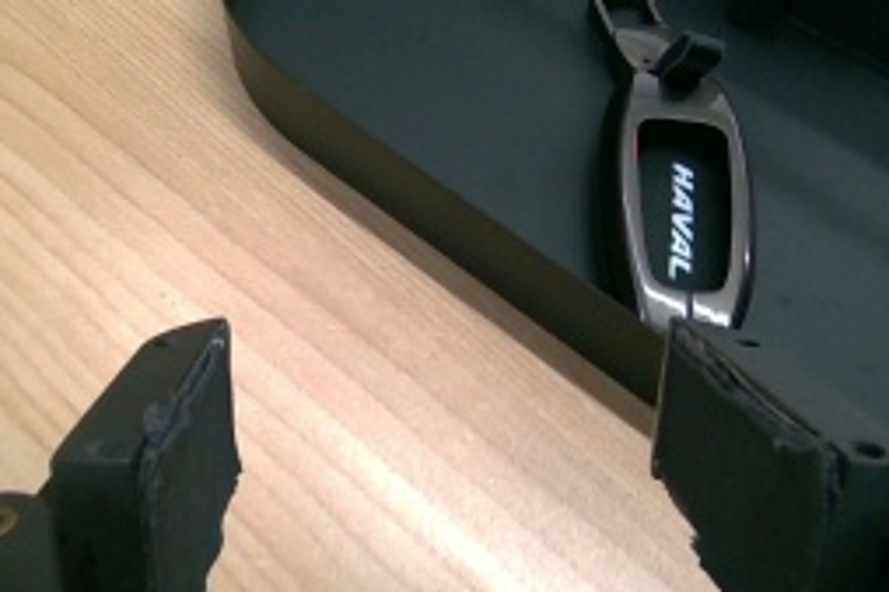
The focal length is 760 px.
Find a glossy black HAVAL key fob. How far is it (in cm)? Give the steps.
Position in the image: (677, 190)
Edge pixels: (604, 162), (743, 155)
Apparent size = √((743 − 604)² + (162 − 155)²) = 139 px
Real size ≈ 3.8 cm
Distance = focal length × real size ÷ apparent size = 760 × 3.8 ÷ 139 = 20.8 cm
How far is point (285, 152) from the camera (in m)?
0.230
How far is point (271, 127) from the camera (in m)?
0.235
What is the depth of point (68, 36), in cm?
25.2
